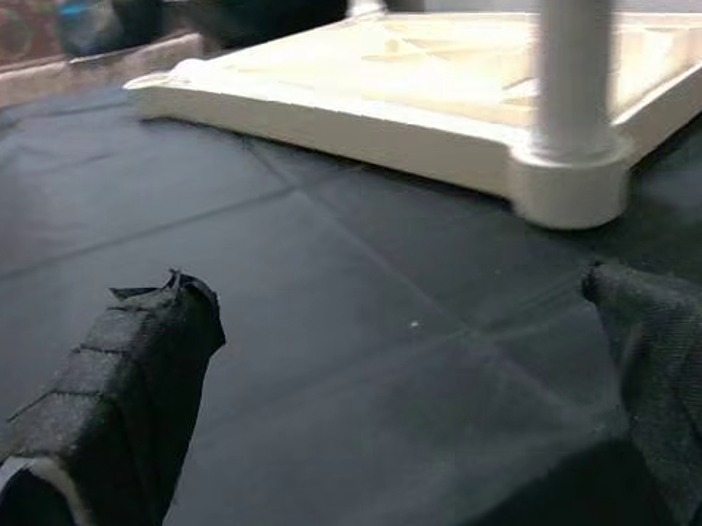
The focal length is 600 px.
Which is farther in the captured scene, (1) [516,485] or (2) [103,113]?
(2) [103,113]

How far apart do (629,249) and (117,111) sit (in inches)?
19.47

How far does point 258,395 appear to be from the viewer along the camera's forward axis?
0.198 metres

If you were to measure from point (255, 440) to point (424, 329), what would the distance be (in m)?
0.073

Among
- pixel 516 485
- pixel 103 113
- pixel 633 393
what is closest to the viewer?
pixel 633 393

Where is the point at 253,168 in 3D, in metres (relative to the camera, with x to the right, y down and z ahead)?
(-0.063, -0.061, 0.380)

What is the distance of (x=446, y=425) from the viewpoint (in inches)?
6.95

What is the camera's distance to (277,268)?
10.58 inches

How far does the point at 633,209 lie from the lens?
0.259 meters

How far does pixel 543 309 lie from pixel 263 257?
0.129m

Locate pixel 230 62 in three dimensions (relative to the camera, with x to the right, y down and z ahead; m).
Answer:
(-0.118, -0.194, 0.566)

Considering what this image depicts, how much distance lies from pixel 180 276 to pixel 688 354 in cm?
7.4

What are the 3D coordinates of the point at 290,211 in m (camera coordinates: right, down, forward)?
(-0.033, -0.028, 0.318)

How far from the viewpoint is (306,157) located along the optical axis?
0.384 meters

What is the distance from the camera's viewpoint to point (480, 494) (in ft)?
0.509

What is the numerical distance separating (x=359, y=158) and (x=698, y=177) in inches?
7.23

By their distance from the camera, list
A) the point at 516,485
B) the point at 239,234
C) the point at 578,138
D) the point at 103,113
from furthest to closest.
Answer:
1. the point at 103,113
2. the point at 239,234
3. the point at 578,138
4. the point at 516,485

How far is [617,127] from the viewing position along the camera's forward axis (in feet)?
0.874

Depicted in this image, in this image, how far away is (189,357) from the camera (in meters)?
0.087

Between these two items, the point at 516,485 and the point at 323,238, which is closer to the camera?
the point at 516,485

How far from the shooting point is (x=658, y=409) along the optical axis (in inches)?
3.18

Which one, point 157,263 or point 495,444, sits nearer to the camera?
point 495,444

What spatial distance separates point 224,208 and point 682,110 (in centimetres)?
26.0
